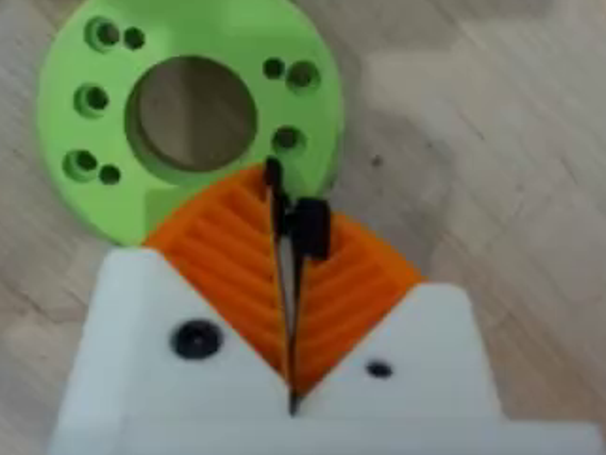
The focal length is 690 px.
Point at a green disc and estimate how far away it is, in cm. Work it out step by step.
Position in the image: (180, 8)
Endpoints: (39, 133), (331, 54)
Apparent size = sqrt((331 - 39)^2 + (133 - 54)^2) = 302 px
True size ≈ 8.9 cm
Distance from the camera = focal length * true size / apparent size = 690 * 8.9 / 302 = 20.3 cm
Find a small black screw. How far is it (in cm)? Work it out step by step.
Position in the image: (197, 340)
Endpoints: (172, 339), (221, 339)
Apparent size = 221 - 172 = 49 px
True size ≈ 1.0 cm
Distance from the camera = focal length * true size / apparent size = 690 * 1.0 / 49 = 14.1 cm
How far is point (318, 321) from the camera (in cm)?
16.0
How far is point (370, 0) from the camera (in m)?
0.220
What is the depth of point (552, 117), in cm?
24.0
